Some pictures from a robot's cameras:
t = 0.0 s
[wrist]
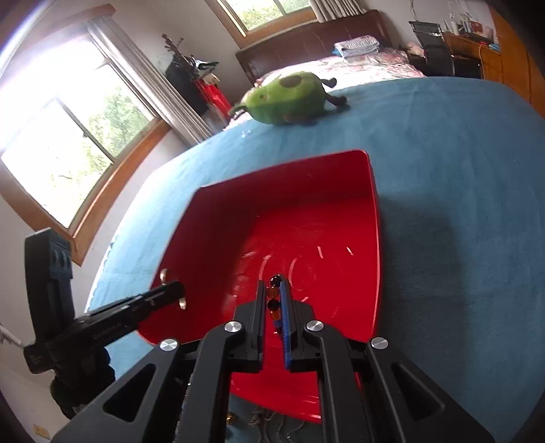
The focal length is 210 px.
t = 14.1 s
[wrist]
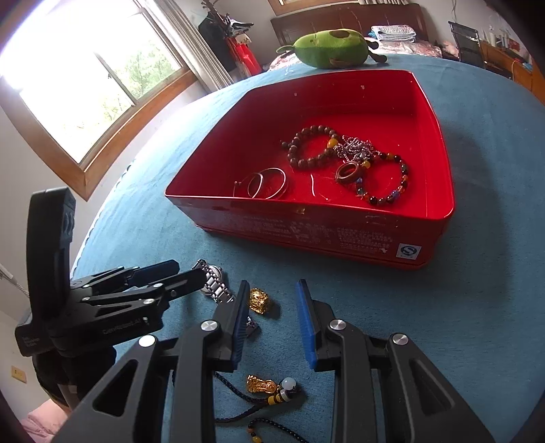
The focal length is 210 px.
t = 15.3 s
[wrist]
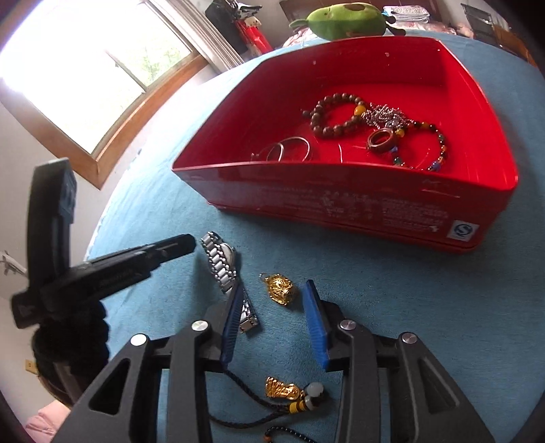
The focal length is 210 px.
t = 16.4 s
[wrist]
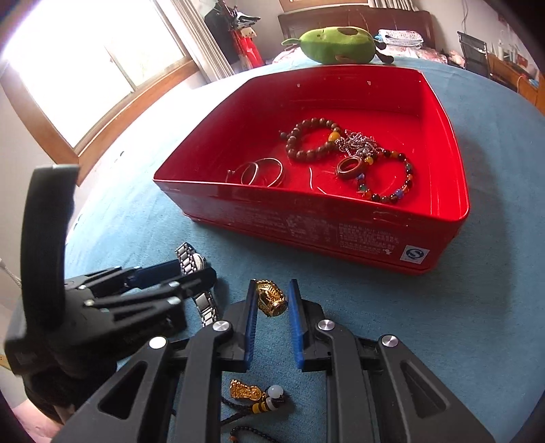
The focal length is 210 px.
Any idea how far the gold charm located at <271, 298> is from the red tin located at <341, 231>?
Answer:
56 millimetres.
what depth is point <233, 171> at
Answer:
241 millimetres.
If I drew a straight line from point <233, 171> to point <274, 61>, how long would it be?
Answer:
2205 millimetres.
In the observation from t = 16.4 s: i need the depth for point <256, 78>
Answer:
255 millimetres.
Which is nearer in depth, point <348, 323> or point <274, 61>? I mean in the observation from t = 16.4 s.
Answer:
Point <348, 323>.
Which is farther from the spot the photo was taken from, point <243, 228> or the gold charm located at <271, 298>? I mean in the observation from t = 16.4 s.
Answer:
Point <243, 228>.
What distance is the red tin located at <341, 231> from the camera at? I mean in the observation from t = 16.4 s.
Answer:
116 millimetres.
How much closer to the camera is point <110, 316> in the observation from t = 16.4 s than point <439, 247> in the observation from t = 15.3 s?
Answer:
24 millimetres.
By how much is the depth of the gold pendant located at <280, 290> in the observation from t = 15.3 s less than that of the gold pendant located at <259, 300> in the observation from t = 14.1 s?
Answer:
24 millimetres.
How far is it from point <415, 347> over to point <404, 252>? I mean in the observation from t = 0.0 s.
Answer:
92 millimetres.
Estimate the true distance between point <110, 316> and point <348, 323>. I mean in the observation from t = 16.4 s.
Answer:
141 millimetres.
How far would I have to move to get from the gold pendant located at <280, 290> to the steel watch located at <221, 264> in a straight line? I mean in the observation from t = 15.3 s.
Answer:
62 millimetres.
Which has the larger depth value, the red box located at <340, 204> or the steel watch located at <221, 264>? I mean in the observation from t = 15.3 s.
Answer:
The steel watch.
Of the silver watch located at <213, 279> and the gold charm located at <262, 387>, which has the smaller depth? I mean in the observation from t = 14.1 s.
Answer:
The gold charm.
